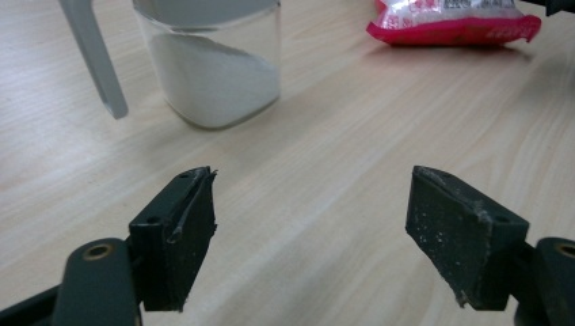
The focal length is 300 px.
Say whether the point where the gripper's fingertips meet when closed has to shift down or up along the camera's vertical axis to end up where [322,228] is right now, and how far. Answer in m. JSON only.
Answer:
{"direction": "down", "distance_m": 0.025}

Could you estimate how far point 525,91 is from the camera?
0.749 ft

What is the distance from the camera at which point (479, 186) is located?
0.538 feet

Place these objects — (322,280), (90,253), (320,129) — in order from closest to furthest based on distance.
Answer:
(90,253), (322,280), (320,129)

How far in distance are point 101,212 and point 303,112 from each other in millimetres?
135

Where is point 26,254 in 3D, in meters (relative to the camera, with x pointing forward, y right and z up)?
(0.132, -0.118, -0.041)

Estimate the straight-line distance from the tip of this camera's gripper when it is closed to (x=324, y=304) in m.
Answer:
0.052

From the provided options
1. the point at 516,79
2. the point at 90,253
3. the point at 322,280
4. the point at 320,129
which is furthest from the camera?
the point at 516,79

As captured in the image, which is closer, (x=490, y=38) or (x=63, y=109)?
(x=63, y=109)

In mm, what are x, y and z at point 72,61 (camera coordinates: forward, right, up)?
(249, -184, 86)

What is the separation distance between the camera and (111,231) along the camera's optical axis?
141 millimetres

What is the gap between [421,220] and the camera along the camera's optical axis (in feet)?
0.289

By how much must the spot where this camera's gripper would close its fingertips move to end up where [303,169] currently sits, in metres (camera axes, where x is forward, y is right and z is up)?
(0.057, -0.001, 0.004)

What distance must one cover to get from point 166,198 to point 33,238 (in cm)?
11.2

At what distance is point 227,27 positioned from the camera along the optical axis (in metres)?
0.146

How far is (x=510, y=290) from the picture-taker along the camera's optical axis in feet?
0.210

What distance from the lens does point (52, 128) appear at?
191mm

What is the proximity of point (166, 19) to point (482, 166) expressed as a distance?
190mm

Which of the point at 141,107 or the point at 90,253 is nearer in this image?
the point at 90,253

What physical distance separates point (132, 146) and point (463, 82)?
250 mm

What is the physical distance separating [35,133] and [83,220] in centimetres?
8.7

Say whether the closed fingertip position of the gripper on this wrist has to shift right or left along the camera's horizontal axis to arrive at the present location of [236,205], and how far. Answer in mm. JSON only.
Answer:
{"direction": "left", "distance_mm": 36}

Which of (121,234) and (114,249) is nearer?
(114,249)

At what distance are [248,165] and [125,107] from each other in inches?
2.95

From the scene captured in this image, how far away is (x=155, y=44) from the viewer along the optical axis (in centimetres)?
16.2

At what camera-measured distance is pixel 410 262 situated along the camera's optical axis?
13.3cm

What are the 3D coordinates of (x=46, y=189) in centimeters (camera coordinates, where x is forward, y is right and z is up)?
(15.7, -13.0, -1.4)
